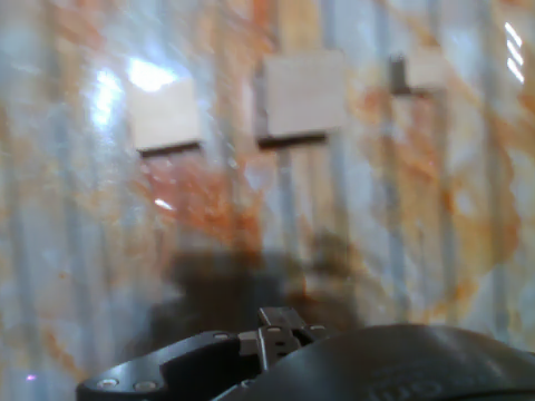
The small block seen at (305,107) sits 36.3 cm from the camera.
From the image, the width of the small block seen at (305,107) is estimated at 5.6 cm.
